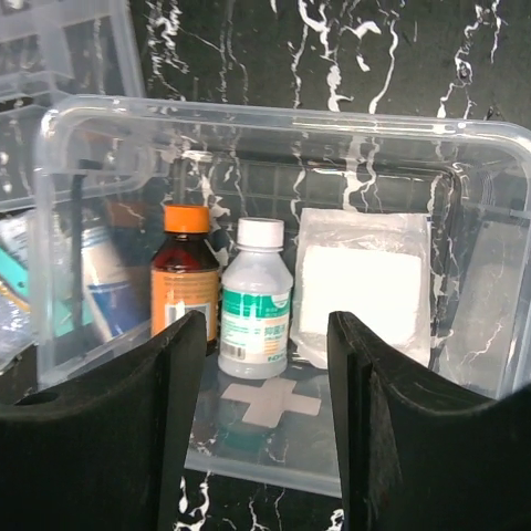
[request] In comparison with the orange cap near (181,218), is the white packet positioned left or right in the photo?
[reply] Right.
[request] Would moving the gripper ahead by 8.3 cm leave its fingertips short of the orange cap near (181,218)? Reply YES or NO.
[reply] YES.
